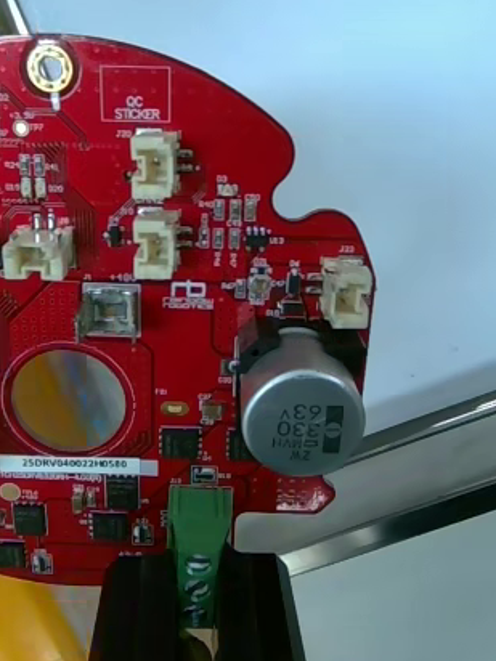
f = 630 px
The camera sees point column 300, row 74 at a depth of 18.5cm.
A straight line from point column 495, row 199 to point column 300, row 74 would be 7.5cm long.
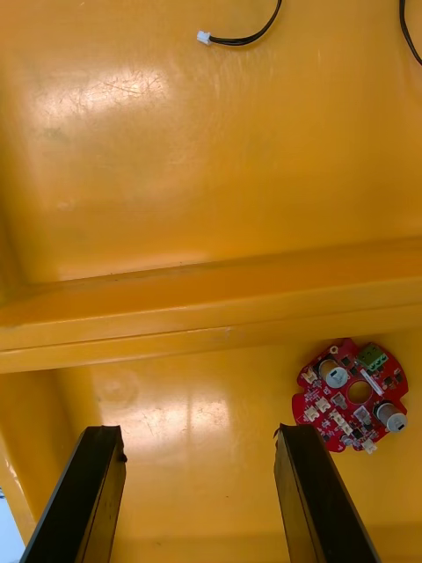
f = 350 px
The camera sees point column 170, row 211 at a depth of 23.8cm.
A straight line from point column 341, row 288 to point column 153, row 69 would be 17.2cm long.
